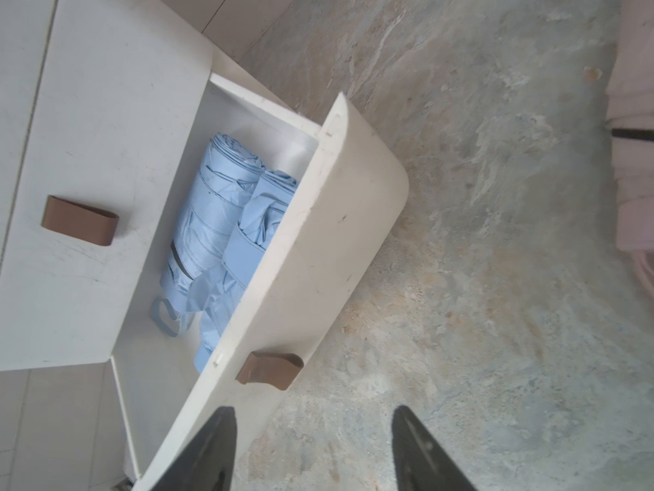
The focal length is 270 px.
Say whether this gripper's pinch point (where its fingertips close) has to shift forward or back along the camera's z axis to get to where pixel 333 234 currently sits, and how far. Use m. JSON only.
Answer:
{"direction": "forward", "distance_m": 0.049}

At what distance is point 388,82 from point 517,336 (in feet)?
0.795

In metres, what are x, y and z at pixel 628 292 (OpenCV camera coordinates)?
(0.167, 0.025, 0.162)

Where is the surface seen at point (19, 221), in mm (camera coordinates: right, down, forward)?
(-181, -13, 152)

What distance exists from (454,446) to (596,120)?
8.70 inches

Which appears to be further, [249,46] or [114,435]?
[114,435]

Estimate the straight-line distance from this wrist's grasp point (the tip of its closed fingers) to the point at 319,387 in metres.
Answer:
0.204

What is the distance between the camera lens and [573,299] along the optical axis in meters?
0.175

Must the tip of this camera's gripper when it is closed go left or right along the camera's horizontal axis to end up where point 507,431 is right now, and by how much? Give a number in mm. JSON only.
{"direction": "right", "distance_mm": 123}

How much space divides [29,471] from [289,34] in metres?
0.856

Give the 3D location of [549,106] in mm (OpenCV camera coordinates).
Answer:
(151, -87, 201)

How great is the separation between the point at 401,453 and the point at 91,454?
0.778 meters

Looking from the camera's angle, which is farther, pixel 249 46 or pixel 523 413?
pixel 249 46

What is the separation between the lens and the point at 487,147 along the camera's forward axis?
221 mm

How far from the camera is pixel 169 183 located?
0.193 meters

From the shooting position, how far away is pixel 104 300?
19.8 cm

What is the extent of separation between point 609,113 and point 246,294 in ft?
0.752

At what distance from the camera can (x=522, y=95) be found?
21.2 cm

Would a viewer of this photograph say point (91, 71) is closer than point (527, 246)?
Yes

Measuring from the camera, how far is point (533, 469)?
0.171 metres

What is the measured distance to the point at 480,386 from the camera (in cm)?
19.6

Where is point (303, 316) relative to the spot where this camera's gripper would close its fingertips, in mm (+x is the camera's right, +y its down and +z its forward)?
(-10, -14, 71)

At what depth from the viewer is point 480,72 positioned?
23.4 centimetres

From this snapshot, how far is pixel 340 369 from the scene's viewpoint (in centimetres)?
26.7

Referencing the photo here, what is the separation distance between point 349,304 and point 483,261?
121 millimetres

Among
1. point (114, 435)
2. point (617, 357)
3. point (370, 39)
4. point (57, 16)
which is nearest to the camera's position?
point (57, 16)

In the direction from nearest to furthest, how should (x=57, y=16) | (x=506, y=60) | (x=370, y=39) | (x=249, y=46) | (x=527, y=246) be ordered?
(x=57, y=16)
(x=527, y=246)
(x=506, y=60)
(x=370, y=39)
(x=249, y=46)
